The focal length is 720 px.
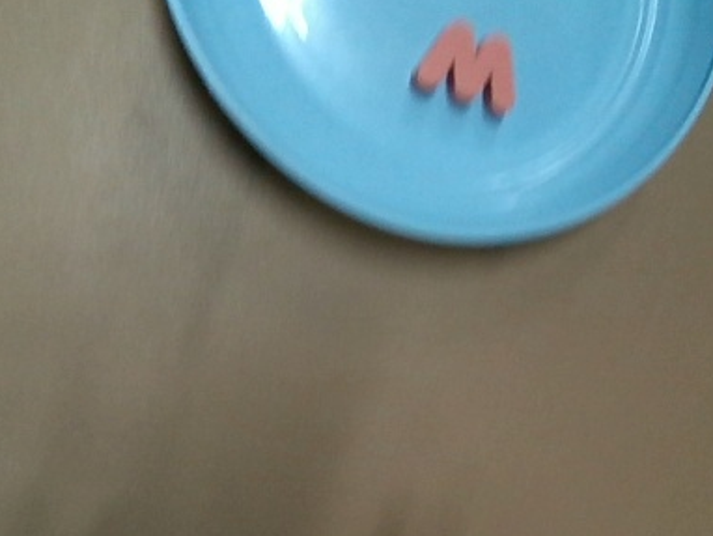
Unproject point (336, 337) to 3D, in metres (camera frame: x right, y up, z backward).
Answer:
(-0.007, -0.024, -0.245)

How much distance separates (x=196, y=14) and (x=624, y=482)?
0.22 metres

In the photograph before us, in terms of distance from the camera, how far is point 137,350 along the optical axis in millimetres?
229

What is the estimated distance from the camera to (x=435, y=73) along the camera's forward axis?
0.24m

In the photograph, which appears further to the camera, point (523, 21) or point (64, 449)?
point (523, 21)

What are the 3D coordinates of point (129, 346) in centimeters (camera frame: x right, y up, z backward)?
(-7.2, -2.5, -22.8)

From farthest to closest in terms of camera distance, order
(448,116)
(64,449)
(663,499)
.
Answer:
(663,499) → (448,116) → (64,449)

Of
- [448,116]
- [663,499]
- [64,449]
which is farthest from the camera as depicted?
[663,499]

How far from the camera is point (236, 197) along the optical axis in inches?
9.33

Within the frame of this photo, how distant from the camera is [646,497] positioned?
0.900 ft

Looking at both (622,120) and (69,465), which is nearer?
(69,465)

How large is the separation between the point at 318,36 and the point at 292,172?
0.06 meters

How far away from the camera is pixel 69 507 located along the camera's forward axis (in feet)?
0.73

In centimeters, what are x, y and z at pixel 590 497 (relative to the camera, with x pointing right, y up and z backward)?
(8.8, -8.7, -26.8)

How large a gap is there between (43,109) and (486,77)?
14.2 centimetres

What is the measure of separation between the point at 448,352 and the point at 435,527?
0.206 feet

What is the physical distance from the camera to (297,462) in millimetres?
241

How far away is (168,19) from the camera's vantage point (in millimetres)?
233

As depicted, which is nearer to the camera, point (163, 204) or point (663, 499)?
point (163, 204)

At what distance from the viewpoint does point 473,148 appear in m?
0.25

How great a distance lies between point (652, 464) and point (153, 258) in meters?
0.20

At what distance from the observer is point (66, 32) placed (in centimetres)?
22.5

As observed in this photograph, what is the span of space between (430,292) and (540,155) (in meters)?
0.06
